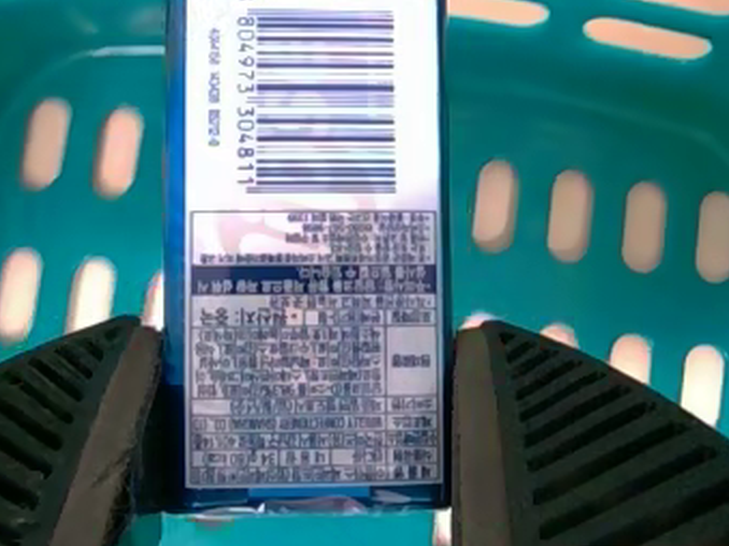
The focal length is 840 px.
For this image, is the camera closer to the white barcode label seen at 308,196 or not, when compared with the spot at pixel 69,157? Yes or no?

yes

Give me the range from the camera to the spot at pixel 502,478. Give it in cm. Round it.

about 9cm

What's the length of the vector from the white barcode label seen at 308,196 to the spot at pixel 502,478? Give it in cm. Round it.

about 5cm

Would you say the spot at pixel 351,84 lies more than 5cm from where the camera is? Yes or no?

yes

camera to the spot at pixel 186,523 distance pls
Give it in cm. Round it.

about 19cm

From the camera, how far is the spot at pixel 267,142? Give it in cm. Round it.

about 12cm

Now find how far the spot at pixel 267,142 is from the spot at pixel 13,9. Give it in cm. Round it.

about 10cm

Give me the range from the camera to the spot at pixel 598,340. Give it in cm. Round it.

about 20cm

